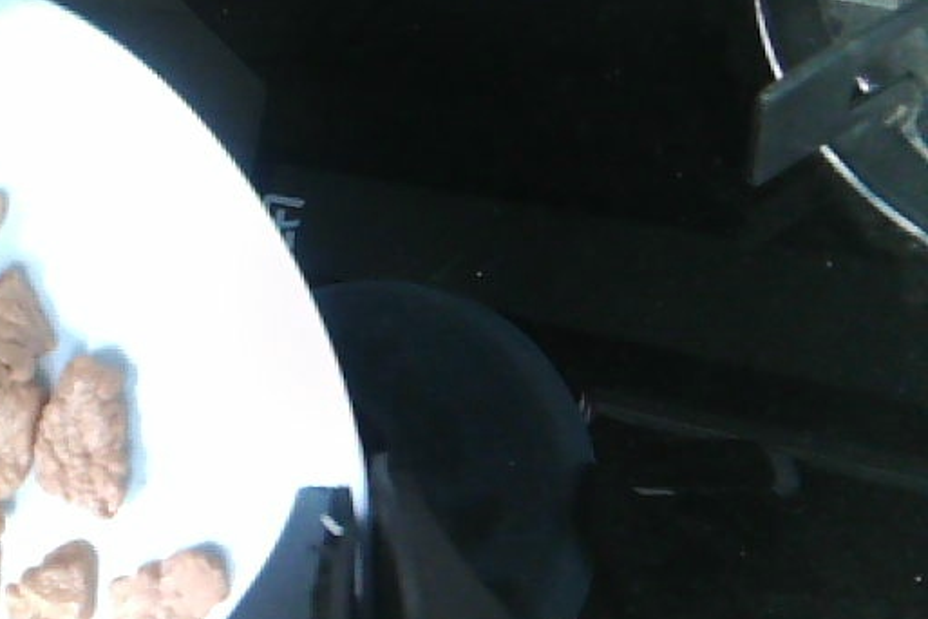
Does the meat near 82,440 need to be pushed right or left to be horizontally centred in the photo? right
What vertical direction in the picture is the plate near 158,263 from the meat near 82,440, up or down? up
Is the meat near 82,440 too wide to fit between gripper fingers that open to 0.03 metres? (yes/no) no
